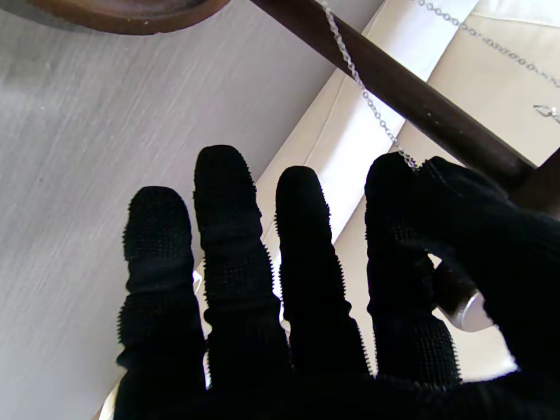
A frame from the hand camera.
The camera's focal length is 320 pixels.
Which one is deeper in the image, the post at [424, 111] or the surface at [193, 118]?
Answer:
surface at [193, 118]
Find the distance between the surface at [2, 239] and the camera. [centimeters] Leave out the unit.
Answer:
17.0
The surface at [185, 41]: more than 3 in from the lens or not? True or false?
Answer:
true
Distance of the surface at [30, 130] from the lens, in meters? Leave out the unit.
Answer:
0.141
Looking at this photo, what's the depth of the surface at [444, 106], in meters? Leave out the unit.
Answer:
0.120
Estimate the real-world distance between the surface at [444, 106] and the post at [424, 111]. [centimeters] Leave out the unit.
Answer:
0.8
